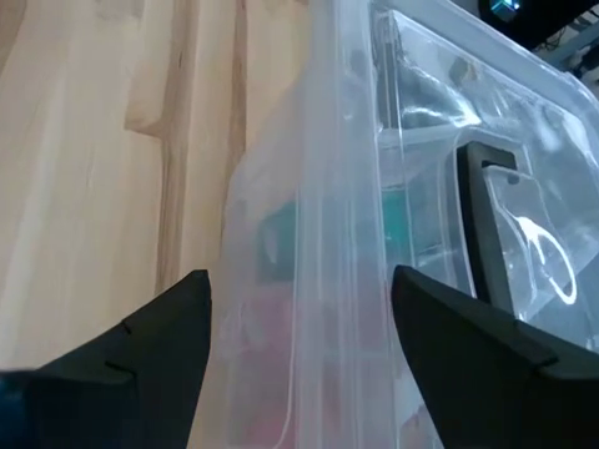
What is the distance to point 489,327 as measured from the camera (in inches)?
2.99

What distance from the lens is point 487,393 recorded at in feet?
0.232

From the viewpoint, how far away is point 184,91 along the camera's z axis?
0.278 metres

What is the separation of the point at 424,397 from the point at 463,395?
0.041ft

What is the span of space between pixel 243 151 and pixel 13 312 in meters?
0.173

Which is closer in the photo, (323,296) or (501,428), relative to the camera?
(501,428)

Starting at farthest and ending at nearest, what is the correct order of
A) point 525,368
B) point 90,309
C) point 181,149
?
point 181,149, point 90,309, point 525,368

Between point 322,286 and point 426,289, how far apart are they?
32mm

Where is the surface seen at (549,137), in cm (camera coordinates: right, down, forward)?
(13.9, -4.8, 23.9)

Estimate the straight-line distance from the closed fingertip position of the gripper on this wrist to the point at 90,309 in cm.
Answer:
13.4

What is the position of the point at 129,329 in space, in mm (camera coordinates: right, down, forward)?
(-29, 18, 67)

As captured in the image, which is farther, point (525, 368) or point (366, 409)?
point (366, 409)

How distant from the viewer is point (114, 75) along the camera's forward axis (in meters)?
0.253

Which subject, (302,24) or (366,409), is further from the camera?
(302,24)

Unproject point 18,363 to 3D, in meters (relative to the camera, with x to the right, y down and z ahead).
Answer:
(-0.124, 0.061, 0.167)

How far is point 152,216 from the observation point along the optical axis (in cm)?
23.0

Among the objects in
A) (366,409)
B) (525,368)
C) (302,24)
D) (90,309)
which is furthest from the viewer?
(302,24)

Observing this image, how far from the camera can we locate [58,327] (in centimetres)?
18.1

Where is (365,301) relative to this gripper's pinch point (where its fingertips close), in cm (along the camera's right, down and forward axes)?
(1.7, 0.3, 0.2)

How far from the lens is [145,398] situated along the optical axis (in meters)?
0.060

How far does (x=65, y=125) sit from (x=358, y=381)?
0.703 feet

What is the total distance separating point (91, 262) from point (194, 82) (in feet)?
0.497

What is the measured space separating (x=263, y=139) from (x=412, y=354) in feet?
0.740

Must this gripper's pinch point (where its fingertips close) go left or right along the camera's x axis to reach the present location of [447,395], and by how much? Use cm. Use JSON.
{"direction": "right", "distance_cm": 2.9}

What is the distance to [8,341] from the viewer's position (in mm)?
168

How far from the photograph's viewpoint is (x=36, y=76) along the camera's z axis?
0.734ft

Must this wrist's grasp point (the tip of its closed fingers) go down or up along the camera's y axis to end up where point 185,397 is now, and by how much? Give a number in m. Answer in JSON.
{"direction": "down", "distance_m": 0.018}
